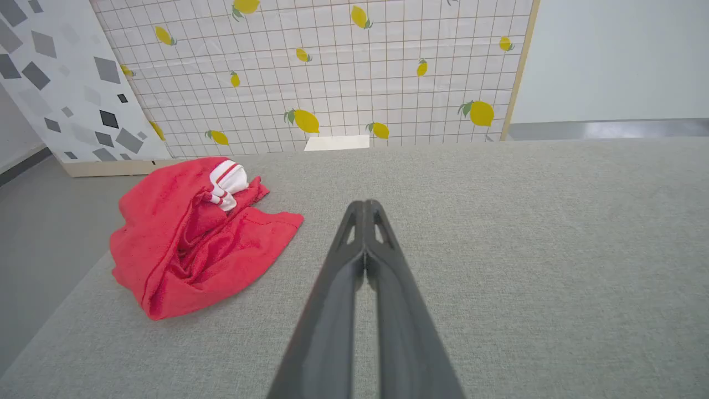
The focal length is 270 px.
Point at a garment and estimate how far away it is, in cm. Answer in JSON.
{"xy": [198, 243], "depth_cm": 25.0}
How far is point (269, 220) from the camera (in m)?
0.295
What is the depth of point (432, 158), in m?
0.399
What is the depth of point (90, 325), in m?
0.234
